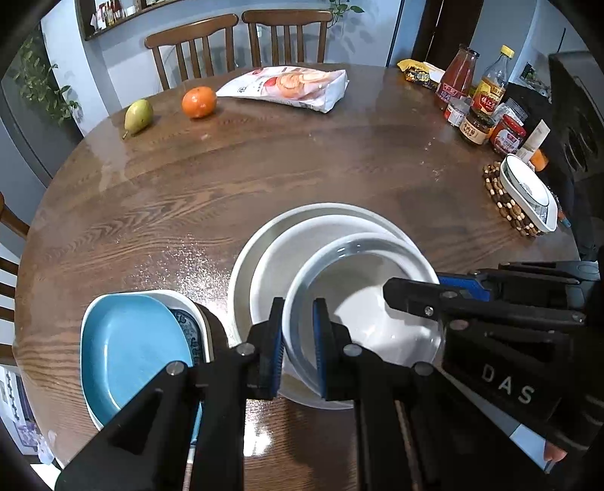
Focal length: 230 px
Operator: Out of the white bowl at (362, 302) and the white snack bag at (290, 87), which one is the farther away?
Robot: the white snack bag
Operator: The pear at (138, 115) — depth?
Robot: ~10.9 inches
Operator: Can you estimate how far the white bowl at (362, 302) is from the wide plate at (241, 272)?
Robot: ~3.0 inches
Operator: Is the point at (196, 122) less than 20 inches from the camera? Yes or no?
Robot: yes
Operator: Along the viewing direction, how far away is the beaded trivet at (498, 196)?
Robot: ~10.5 inches
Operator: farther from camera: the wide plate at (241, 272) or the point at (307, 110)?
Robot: the point at (307, 110)
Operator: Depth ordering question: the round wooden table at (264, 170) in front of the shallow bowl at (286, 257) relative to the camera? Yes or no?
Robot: no
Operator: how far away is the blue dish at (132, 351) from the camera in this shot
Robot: ~5.9 inches
